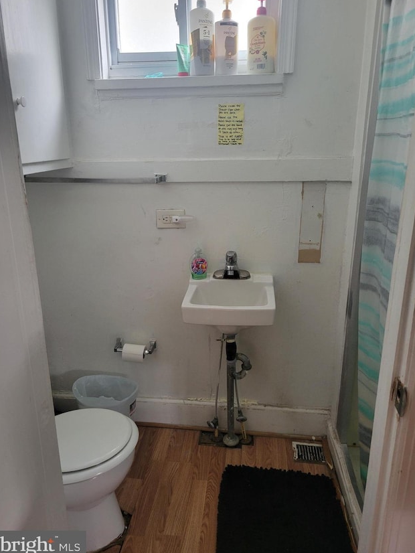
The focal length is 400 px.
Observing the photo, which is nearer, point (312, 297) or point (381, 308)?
point (381, 308)

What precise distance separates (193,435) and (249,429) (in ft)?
0.96

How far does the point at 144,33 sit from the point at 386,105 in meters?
1.16

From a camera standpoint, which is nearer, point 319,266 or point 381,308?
point 381,308

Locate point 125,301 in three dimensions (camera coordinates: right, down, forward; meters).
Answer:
(-0.41, 0.12, 2.00)

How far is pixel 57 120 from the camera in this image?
1.68 m

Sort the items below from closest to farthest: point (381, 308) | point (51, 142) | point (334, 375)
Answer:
1. point (381, 308)
2. point (51, 142)
3. point (334, 375)

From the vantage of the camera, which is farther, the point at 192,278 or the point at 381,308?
the point at 192,278

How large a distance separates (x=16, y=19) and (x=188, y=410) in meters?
1.81

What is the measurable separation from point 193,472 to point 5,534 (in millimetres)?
1315

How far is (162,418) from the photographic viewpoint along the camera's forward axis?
2141 millimetres

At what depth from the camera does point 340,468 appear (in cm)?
174

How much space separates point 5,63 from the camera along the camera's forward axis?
63cm

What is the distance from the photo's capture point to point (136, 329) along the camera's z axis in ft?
6.69

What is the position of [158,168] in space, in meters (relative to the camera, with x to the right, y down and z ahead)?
(-0.22, -0.48, 1.79)

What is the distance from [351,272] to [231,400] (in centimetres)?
81

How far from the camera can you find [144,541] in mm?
1529

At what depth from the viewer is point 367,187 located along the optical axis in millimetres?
1512

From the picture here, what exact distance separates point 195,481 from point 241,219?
1186 millimetres

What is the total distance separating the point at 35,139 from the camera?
150cm

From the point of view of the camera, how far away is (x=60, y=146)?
1706 millimetres

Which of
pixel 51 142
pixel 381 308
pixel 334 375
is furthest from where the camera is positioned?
pixel 334 375

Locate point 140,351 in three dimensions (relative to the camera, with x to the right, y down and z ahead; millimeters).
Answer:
(-323, 362, 1965)
